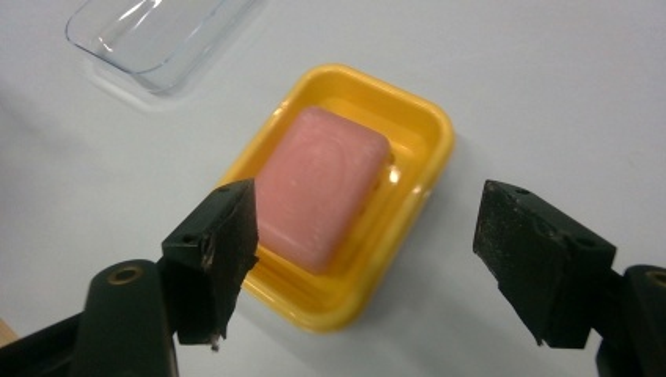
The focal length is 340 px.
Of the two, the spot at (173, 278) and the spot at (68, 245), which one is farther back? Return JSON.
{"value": "spot at (68, 245)"}

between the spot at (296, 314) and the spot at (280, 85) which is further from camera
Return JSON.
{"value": "spot at (280, 85)"}

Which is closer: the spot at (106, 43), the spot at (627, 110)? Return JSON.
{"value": "spot at (627, 110)"}

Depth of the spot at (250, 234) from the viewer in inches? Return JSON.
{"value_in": 3.8}

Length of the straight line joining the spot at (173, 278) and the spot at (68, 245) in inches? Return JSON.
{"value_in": 7.5}

